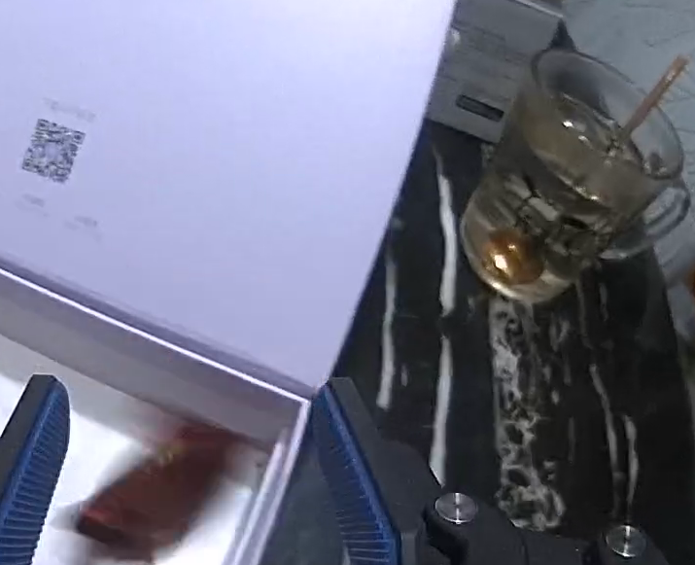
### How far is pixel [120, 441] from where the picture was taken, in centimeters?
21.2 cm

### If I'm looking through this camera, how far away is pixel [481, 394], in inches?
10.9 in

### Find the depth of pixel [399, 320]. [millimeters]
288 mm

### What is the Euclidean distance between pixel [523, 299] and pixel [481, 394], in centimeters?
6.5 cm

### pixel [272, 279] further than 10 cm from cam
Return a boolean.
True

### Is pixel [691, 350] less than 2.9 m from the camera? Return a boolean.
True

